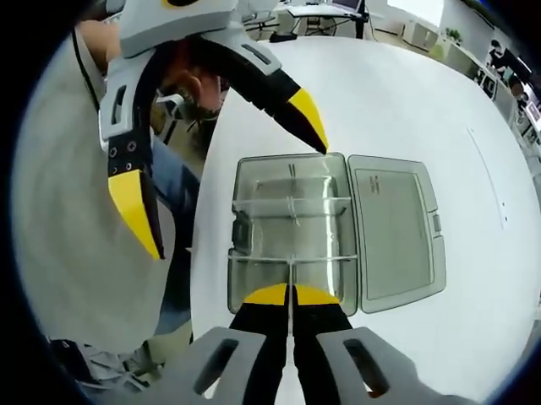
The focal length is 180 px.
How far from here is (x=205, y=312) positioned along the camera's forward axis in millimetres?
180

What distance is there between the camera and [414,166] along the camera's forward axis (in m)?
0.18

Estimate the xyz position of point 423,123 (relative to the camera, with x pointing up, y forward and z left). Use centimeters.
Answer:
(15.9, 23.8, -26.9)

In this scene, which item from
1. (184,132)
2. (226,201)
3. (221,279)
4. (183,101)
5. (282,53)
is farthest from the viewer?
(184,132)

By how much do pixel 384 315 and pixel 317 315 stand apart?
6.01 inches

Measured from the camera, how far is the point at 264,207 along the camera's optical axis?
18.1cm

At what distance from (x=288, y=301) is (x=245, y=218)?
0.415 ft

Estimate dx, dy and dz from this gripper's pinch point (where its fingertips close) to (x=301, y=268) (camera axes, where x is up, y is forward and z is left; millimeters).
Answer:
(-14, 60, -8)

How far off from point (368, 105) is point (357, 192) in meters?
0.20

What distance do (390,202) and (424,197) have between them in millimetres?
55

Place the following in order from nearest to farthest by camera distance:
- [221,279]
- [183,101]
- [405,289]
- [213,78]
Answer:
[213,78]
[405,289]
[221,279]
[183,101]

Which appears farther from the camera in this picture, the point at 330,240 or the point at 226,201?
the point at 226,201

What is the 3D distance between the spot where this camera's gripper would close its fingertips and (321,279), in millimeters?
66

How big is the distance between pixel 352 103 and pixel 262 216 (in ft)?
0.83

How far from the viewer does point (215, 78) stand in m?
0.11

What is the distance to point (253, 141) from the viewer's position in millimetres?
257

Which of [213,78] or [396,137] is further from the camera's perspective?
[396,137]

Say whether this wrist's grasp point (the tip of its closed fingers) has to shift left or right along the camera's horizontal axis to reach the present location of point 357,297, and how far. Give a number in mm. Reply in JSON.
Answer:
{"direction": "right", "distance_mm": 53}

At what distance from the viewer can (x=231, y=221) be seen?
21.8 cm

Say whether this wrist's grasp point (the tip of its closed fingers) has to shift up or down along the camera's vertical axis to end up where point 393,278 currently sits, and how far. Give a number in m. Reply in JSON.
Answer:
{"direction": "down", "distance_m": 0.023}

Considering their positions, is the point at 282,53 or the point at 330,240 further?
the point at 282,53

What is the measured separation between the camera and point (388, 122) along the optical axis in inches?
9.61

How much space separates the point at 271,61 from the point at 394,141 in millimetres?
227

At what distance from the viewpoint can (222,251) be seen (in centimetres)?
20.5

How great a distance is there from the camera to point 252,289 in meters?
0.18

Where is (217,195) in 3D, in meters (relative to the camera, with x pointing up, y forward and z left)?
(0.014, 0.233, 0.091)

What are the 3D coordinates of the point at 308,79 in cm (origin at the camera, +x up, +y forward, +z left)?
(26.5, 30.5, -5.2)
